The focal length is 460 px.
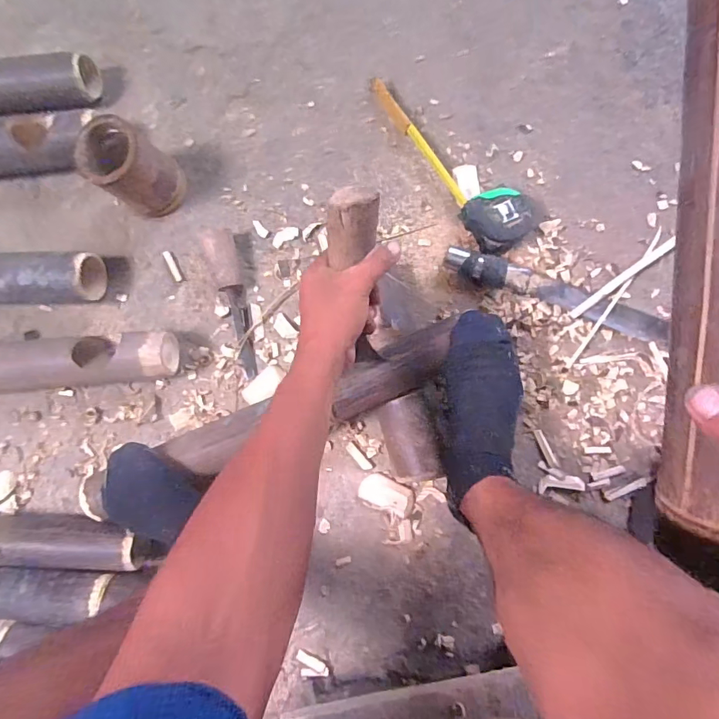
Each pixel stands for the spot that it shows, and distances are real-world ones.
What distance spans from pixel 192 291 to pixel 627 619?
61.1cm

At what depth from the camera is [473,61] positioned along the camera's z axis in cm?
66.5

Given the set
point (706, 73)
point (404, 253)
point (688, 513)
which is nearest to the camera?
point (706, 73)

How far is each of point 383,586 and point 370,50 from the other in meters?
0.741

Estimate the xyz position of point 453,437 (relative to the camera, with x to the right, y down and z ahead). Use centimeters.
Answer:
(10.7, 8.9, 52.3)

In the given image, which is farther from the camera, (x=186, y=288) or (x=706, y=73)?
(x=186, y=288)

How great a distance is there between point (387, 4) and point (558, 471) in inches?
27.71

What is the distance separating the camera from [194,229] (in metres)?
0.651

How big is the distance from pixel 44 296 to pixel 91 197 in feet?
0.563

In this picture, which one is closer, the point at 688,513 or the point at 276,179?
the point at 688,513

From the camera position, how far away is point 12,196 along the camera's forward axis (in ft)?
2.238

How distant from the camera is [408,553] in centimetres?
58.6

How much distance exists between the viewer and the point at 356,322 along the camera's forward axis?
0.418m

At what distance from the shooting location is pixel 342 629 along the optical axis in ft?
1.914

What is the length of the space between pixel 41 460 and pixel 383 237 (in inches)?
22.50

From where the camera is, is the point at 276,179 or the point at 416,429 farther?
the point at 276,179

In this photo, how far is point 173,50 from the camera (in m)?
0.670

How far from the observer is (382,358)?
537mm

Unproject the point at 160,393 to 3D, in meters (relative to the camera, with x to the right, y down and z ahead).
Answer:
(-0.276, 0.048, 0.637)

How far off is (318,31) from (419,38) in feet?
0.487

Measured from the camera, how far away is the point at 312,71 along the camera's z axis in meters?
0.665

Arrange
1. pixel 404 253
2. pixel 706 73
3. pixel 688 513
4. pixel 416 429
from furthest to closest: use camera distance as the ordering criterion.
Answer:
pixel 404 253 → pixel 416 429 → pixel 688 513 → pixel 706 73

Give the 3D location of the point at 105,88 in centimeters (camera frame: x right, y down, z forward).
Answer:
(-37.5, -39.9, 67.6)
